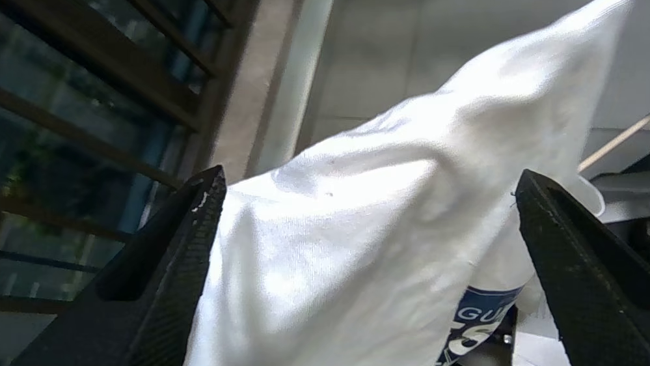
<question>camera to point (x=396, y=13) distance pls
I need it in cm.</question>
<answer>124.3</answer>
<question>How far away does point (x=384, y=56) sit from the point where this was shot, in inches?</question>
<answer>47.7</answer>
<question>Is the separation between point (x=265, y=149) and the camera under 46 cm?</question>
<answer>no</answer>
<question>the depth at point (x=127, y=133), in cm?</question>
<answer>81.3</answer>
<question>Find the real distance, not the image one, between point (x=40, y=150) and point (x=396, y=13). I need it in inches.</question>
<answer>38.5</answer>
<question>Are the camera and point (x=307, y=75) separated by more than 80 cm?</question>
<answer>yes</answer>
